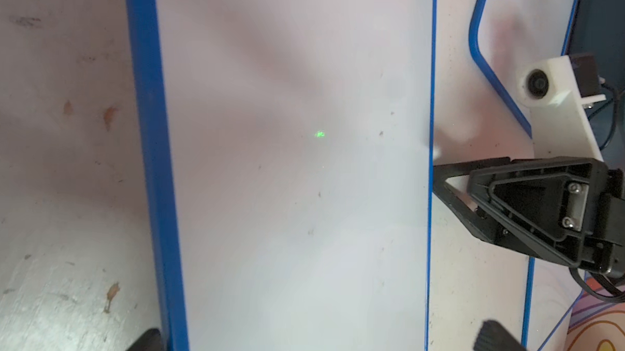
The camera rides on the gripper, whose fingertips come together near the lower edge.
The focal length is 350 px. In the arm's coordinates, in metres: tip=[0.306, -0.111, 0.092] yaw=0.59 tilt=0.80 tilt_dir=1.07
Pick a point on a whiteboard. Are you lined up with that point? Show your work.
Whiteboard: pixel (285, 86)
Going straight down, the gripper lands at: (192, 260)
Offset right in the picture ≈ 0.050 m
Offset up in the picture ≈ 0.070 m
Picture right, in the arm's axes = (cos(yaw), sin(yaw)) = (cos(0.59), sin(0.59)) = (0.831, 0.556)
Picture up, in the arm's axes = (-sin(yaw), cos(yaw)) = (-0.556, 0.831)
Move = offset right × picture right + offset up × picture up = 0.050 × (0.831, 0.556) + 0.070 × (-0.556, 0.831) = (0.003, 0.086) m
Goal = tip + move = (0.306, -0.111) + (0.003, 0.086) = (0.309, -0.025) m
Length of the move = √(0.003² + 0.086²) = 0.086 m
Lined up (within 0.02 m)? 0.086 ≥ 0.02, so no
